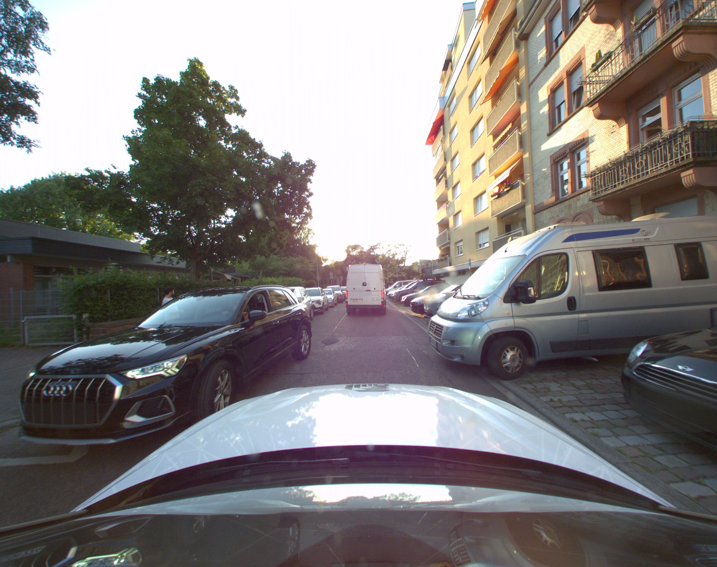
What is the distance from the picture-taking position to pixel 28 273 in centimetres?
1178

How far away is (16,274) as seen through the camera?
11657mm

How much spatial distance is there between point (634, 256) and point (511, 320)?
2.39 m

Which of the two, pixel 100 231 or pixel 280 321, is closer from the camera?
pixel 280 321

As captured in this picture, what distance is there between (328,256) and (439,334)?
68.1m

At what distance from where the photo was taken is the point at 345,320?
11802mm

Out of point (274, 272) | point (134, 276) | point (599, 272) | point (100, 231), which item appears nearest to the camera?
point (599, 272)

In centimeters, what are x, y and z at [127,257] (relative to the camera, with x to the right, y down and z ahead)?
(-1383, -140, 1576)

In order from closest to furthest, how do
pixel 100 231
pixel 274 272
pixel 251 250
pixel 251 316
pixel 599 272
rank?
pixel 251 316, pixel 599 272, pixel 251 250, pixel 274 272, pixel 100 231

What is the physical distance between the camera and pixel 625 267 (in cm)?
469

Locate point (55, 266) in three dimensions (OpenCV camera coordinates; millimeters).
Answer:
(-14905, -734, 12989)

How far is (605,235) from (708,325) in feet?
6.25

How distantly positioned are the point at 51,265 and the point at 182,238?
19.7ft

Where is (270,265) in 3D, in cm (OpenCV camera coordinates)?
(-1079, -194, 3125)

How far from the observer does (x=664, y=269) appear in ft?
14.1

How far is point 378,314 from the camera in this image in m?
13.7

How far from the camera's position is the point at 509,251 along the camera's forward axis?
199 inches

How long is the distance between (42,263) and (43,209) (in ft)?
164

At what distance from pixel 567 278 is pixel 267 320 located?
4829mm

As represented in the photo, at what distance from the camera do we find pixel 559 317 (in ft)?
14.1

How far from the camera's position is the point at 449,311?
16.1ft

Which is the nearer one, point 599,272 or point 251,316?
point 251,316
